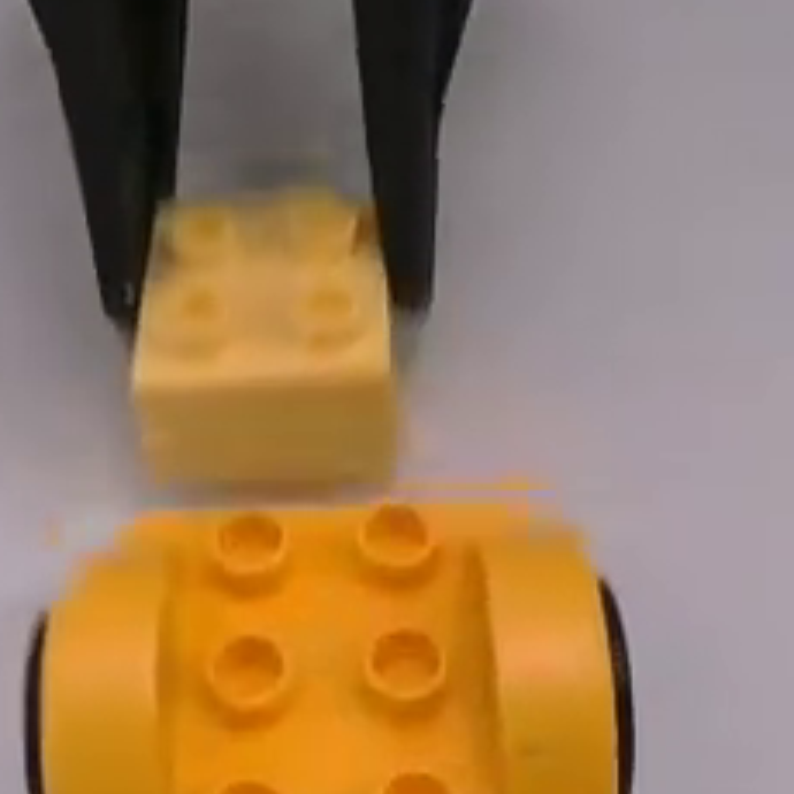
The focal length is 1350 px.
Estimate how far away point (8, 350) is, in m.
0.204
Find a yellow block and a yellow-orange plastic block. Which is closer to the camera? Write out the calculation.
Yellow block: at (378, 661), depth ≈ 14.2 cm
Yellow-orange plastic block: at (260, 381), depth ≈ 16.8 cm
Comparison: 14.2 < 16.8
Closer: yellow block
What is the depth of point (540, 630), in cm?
13.3
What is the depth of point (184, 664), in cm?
14.2
